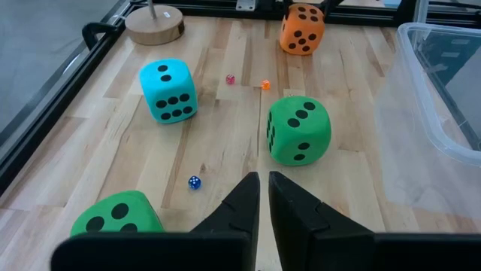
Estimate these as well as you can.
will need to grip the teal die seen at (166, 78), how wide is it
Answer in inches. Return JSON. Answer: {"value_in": 3.1}
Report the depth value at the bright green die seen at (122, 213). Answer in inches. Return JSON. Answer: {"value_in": 9.8}
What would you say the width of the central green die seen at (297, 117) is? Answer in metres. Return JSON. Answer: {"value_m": 0.090}
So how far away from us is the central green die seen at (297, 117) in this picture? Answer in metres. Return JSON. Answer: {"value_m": 0.338}
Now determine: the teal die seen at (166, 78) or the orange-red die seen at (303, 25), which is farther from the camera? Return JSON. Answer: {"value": "orange-red die"}
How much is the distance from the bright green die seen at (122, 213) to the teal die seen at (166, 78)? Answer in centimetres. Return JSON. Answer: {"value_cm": 22.0}
